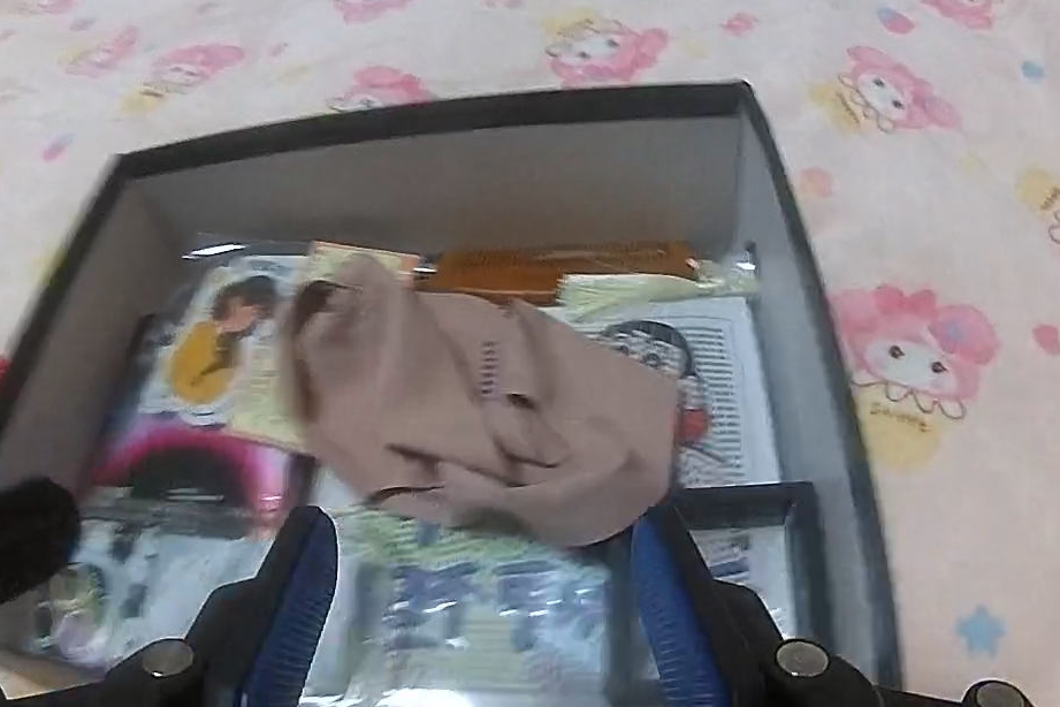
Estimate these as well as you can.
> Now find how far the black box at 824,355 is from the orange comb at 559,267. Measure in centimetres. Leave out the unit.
14.8
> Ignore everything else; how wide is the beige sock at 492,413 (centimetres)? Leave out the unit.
8.5
